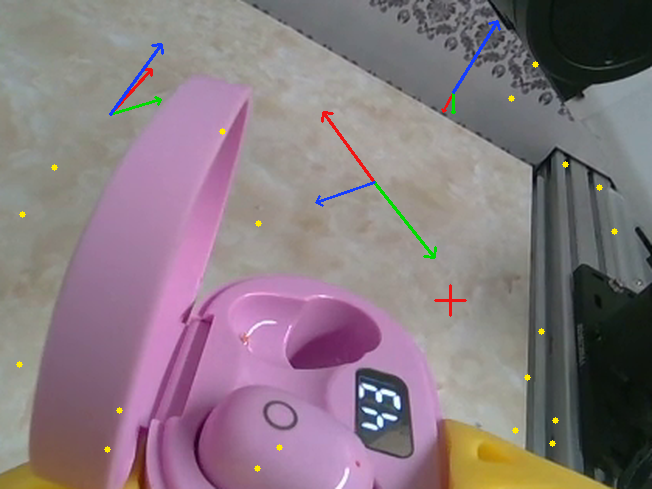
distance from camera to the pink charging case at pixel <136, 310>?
5.8 cm
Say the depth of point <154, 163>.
6.4 cm
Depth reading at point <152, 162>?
6.5 cm
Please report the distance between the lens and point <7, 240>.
30.5 cm
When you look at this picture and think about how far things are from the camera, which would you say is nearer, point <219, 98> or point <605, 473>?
point <219, 98>
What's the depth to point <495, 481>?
7.2 cm
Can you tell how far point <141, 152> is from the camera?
6.5 cm
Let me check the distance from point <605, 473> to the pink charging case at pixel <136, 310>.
39.7 cm
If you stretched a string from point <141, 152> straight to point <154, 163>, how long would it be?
0.2 cm
